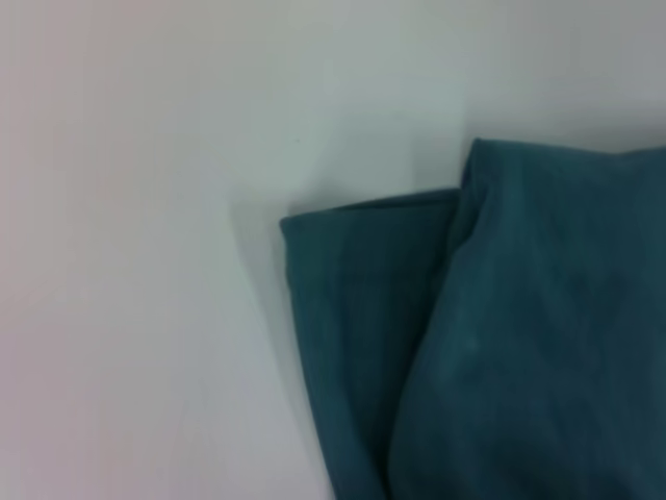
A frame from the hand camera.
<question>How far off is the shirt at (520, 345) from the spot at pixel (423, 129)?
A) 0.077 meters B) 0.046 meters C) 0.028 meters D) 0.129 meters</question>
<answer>A</answer>
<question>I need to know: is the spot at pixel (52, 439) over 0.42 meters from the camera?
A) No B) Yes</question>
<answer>A</answer>
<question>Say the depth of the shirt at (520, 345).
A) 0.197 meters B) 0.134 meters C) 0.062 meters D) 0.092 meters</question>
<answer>A</answer>
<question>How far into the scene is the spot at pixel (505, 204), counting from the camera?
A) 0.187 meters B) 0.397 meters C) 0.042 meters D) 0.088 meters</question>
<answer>A</answer>
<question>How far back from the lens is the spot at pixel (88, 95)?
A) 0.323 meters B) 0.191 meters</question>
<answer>B</answer>
